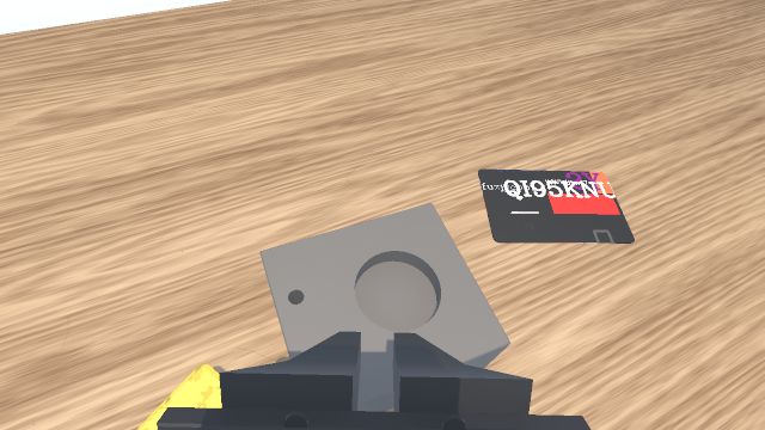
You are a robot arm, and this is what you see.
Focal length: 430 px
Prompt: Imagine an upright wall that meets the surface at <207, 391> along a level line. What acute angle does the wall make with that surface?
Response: Approx. 90°

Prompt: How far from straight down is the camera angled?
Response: Approx. 35°

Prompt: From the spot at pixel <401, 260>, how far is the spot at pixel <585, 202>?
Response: Approx. 14cm

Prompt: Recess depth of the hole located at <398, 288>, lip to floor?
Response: Approx. 1cm

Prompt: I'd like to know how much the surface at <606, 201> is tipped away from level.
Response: Approx. 0°

